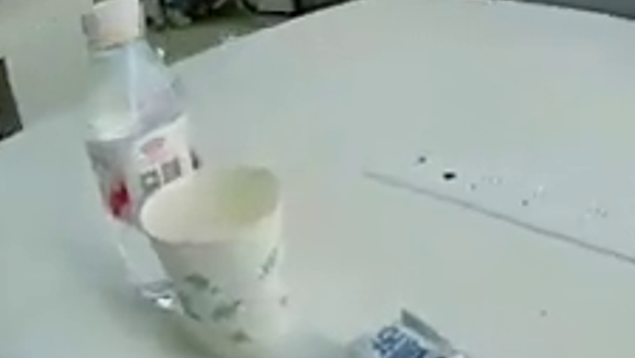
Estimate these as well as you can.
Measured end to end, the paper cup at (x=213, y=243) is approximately 4 inches.
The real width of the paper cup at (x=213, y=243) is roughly 2 inches.
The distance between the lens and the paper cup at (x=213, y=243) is 10 inches.
